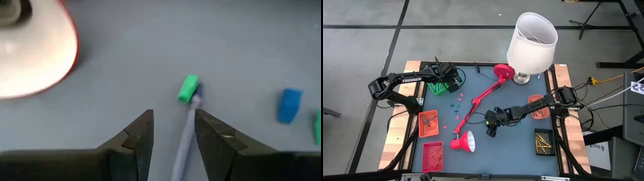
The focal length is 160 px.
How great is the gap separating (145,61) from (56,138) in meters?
0.113

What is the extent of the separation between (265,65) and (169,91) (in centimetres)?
7.9

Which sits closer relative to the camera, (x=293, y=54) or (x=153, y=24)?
(x=293, y=54)

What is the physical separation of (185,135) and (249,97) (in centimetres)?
5.8

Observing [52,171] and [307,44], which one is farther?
[307,44]

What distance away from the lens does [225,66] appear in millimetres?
134

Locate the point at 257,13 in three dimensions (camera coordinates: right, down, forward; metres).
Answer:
(0.083, -0.065, 0.138)

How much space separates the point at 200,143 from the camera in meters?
0.096

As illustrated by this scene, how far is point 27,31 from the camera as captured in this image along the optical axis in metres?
0.166

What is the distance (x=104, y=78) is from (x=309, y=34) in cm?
17.5

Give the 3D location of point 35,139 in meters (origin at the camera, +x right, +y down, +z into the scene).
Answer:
(-0.123, 0.049, 0.160)

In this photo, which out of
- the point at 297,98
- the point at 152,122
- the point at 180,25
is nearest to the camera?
the point at 152,122

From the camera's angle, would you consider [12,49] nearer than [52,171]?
No

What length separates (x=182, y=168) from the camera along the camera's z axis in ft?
0.409

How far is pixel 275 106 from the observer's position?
0.120m

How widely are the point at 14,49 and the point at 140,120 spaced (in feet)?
0.546

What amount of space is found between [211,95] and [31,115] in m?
0.180

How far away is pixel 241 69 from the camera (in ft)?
0.430

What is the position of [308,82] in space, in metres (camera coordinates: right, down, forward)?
(0.110, -0.005, 0.119)

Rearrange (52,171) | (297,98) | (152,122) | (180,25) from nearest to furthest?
1. (52,171)
2. (152,122)
3. (297,98)
4. (180,25)

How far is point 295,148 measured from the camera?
11.2 centimetres

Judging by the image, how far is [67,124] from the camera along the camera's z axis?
155 mm

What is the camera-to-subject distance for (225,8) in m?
0.145
